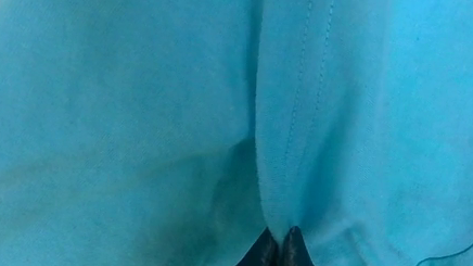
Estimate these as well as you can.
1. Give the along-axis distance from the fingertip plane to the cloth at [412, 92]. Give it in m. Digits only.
0.043
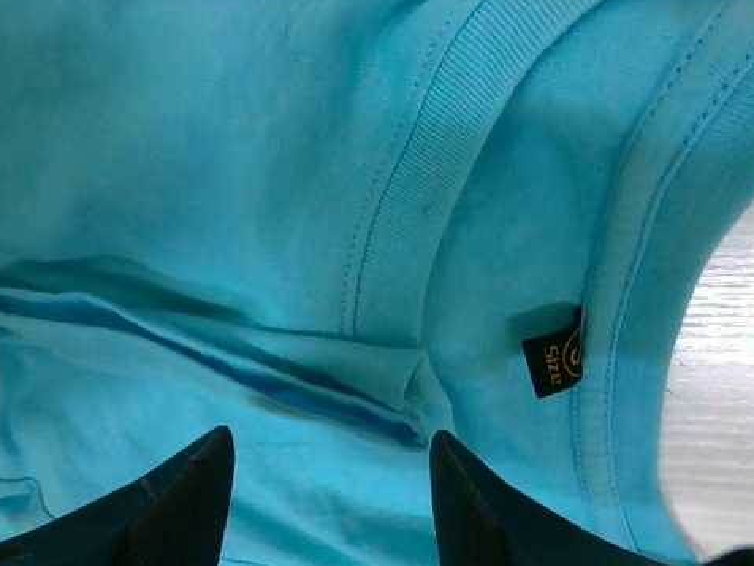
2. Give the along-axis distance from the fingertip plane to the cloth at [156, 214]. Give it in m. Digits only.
0.045
